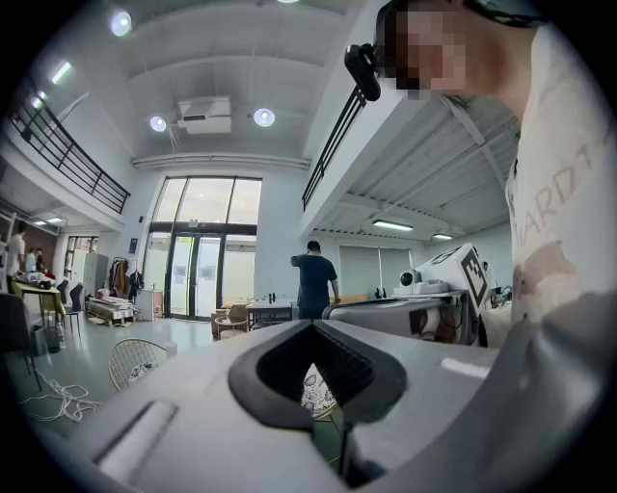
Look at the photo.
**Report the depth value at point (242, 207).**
3.905 metres

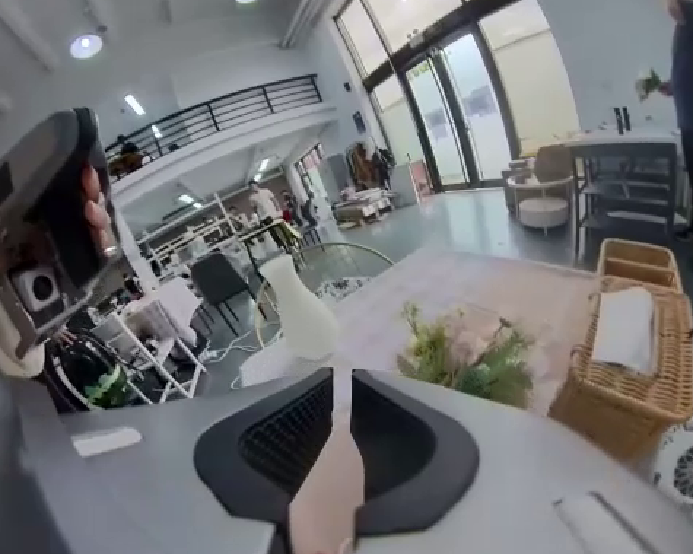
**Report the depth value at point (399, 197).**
3.993 metres

